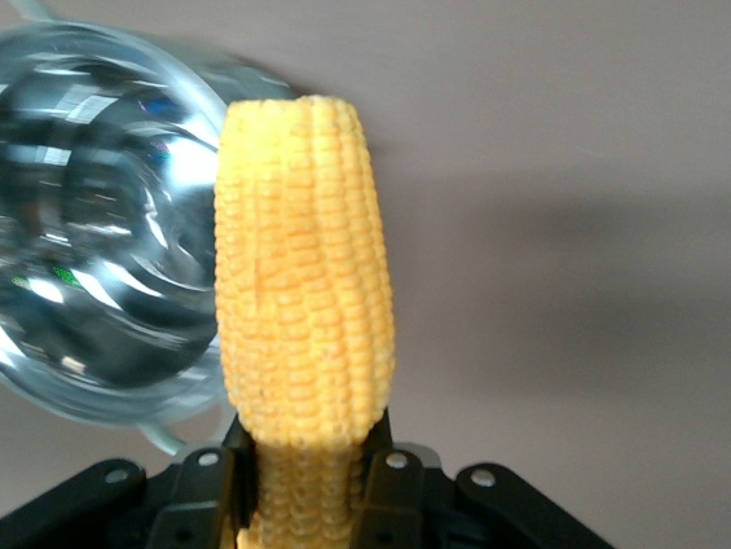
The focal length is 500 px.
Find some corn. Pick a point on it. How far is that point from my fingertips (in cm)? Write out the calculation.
Where the fingertips would meet: at (318, 422), depth ≈ 16.4 cm
Corn: at (302, 330), depth ≈ 11.9 cm
Forward = object depth - fingertip depth = 11.9 - 16.4 = -4.5 cm
Right of the fingertips ≈ -0.1 cm
Down from the fingertips ≈ -3.8 cm
Straight-line distance = √(forward² + right² + down²) = √((-4.5)² + (-0.1)² + (-3.8)²) = 5.9 cm
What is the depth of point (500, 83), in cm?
35.1
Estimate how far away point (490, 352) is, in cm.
39.2
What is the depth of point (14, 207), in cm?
32.6
